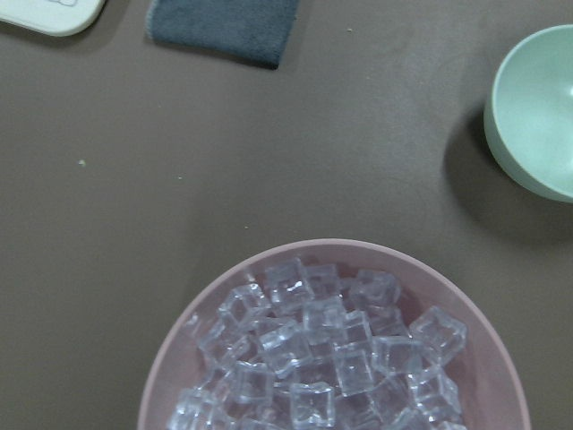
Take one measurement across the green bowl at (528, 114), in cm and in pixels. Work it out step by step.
Actual size ≈ 11.2 cm
Opposite edges: (528, 37), (528, 189)
Size in pixels = 189 − 37 = 152 px
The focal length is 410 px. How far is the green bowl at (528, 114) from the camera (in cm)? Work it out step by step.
Depth = focal length × actual size / size in pixels = 410 × 11.2 / 152 = 30.2 cm
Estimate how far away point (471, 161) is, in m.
0.34
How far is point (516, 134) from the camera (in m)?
0.33
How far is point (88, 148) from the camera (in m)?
0.35
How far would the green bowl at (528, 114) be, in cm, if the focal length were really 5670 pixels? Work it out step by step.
Depth = focal length × actual size / size in pixels = 5670 × 11.2 / 152 = 417.8 cm
